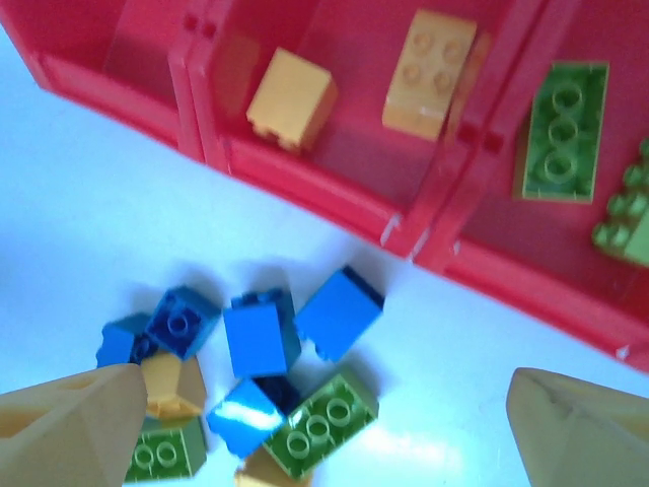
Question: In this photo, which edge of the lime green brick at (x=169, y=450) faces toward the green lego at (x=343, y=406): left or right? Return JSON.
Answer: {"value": "right"}

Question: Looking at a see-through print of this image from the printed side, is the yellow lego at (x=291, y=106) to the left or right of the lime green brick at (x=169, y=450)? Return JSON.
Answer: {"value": "right"}

